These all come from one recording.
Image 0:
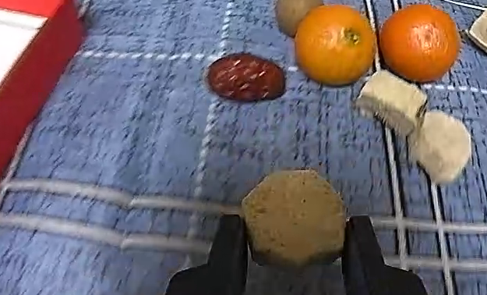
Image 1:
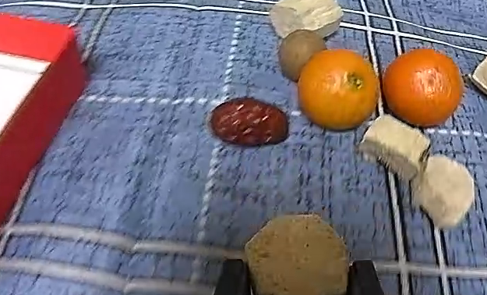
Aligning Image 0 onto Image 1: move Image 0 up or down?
Down.
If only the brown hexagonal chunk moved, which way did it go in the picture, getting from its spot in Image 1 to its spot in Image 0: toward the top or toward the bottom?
Toward the top.
